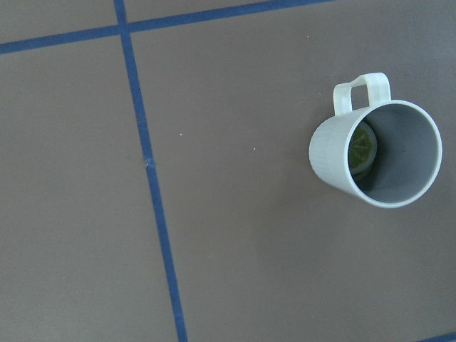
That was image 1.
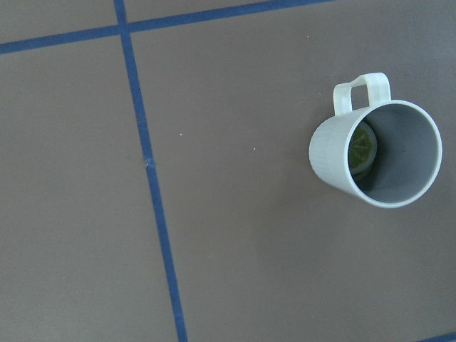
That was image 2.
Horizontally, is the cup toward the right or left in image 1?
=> right
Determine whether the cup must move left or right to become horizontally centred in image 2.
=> left
